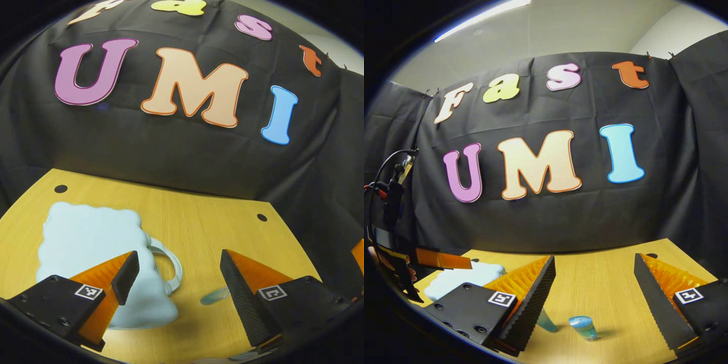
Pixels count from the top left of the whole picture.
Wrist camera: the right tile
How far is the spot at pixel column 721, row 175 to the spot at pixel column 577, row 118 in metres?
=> 0.763 metres
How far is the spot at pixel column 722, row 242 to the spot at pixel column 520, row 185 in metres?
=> 1.056 metres
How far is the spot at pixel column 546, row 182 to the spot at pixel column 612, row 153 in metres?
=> 0.329 metres
